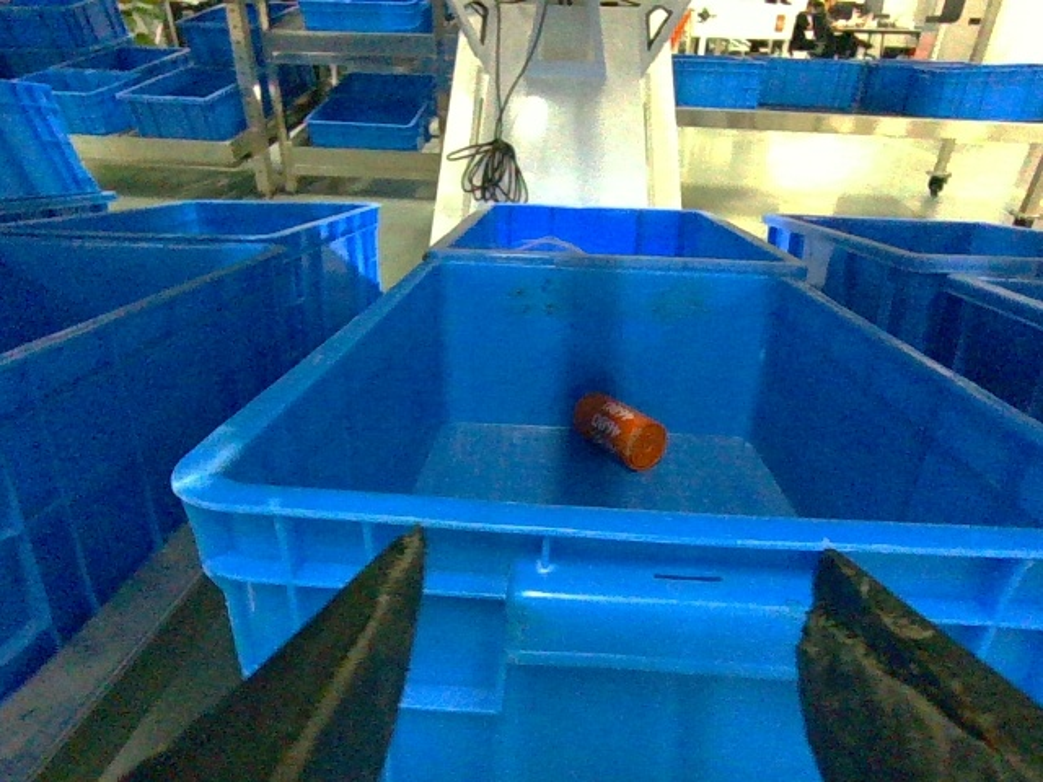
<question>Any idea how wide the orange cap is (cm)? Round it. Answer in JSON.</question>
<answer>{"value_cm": 4}</answer>
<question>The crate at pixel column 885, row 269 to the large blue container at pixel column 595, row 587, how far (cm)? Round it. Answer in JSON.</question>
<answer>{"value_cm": 59}</answer>
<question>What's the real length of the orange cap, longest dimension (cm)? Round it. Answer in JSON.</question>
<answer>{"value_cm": 9}</answer>
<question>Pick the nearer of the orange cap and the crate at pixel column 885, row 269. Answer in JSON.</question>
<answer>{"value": "orange cap"}</answer>
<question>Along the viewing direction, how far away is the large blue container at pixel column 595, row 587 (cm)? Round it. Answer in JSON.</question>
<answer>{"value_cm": 19}</answer>
